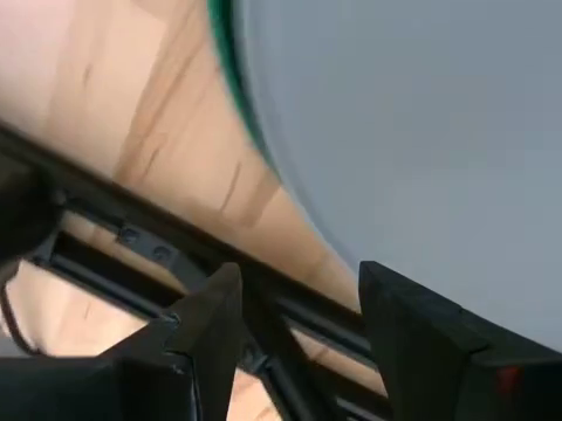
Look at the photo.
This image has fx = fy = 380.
Input: Would the point at (210, 387) be more than 10 cm from the camera in this shot? Format: JSON
Output: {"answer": false}
Input: Say which is more distant from the camera: the point at (220, 90) or the point at (416, 288). Format: JSON
Output: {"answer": "point at (220, 90)"}
Input: what's the real distance the grey plate at (450, 152) to the point at (220, 90)
Give it in cm. Format: JSON
Output: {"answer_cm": 11.5}
Input: What's the distance from my viewpoint to the dark green plate at (226, 70)? Give it in cm. Format: JSON
Output: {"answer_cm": 18.1}
Input: i need the depth for the grey plate at (450, 152)
Give it in cm. Format: JSON
Output: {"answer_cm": 18.6}
Input: How far off is the point at (481, 184) from whoever took this picture? Give it in cm. Format: JSON
Output: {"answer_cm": 19.1}
Input: What depth would a depth sensor at the camera report for the point at (83, 38)? Give it in cm. Format: JSON
Output: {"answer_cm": 18.2}
